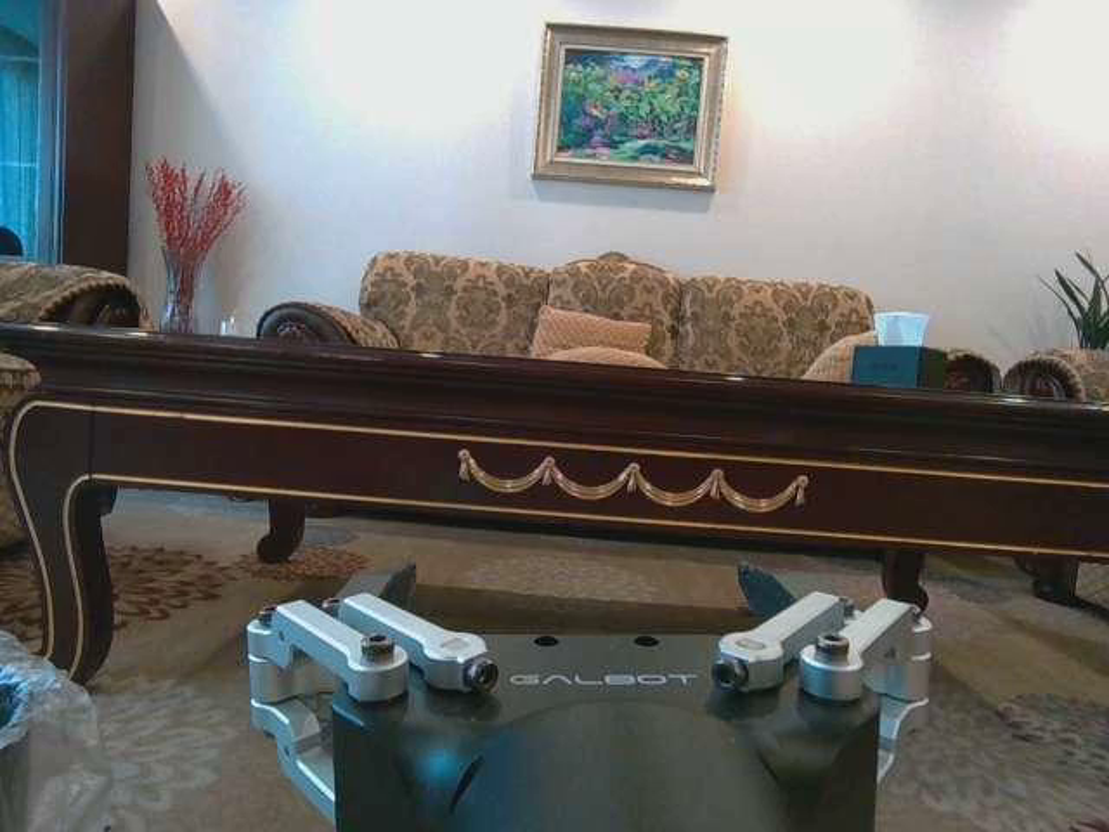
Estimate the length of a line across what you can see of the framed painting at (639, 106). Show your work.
Physical size: about 79.1 cm
Opposite edges: (539, 99), (720, 113)
Size in pixels = sqrt((720 - 539)^2 + (113 - 99)^2) = 182 px
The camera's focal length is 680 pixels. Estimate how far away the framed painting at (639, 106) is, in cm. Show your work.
Distance from the camera = focal length * physical size / size in pixels = 680 * 79.1 / 182 = 295.5 cm
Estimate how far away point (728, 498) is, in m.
0.890
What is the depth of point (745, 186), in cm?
295.6
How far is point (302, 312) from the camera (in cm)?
213.1
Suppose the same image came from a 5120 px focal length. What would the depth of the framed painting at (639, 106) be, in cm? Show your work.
Distance from the camera = focal length * physical size / size in pixels = 5120 * 79.1 / 182 = 2225.2 cm
